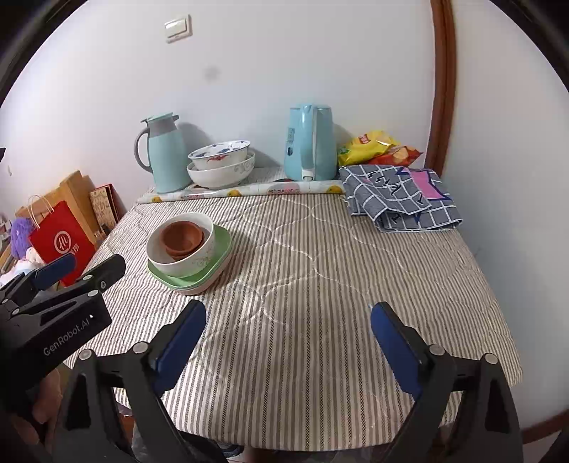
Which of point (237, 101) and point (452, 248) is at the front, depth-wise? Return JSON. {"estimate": "point (452, 248)"}
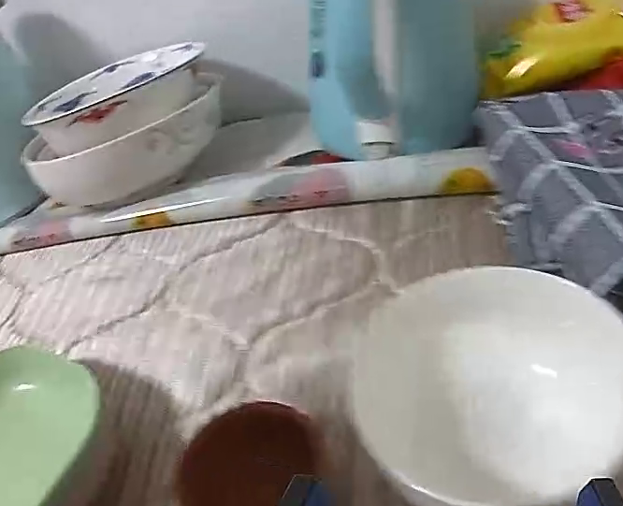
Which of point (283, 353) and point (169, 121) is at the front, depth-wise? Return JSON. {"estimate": "point (283, 353)"}
